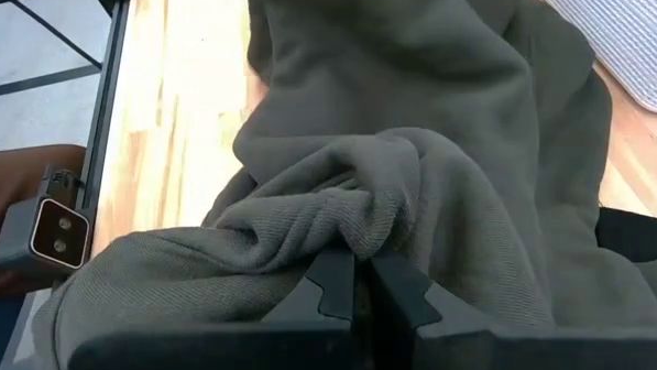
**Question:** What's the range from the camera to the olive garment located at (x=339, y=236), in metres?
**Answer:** 0.097 metres

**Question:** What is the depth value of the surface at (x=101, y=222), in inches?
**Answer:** 11.4 inches

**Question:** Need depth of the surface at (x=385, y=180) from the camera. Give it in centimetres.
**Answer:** 10.2 centimetres

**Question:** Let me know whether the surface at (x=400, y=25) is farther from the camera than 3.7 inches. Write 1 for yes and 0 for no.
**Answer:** 1

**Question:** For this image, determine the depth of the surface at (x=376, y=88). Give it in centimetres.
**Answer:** 21.2 centimetres

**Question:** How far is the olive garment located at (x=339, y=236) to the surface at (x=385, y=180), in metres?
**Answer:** 0.021 metres

